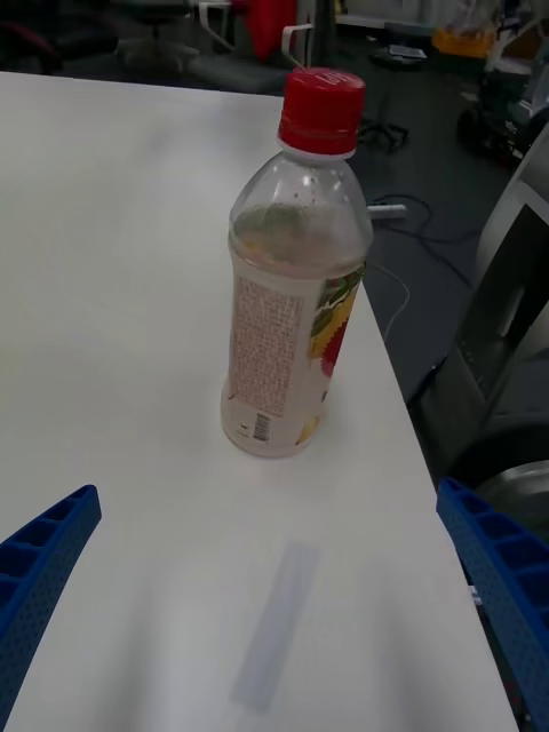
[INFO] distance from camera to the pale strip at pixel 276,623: 23 centimetres
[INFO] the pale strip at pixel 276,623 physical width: 2 centimetres
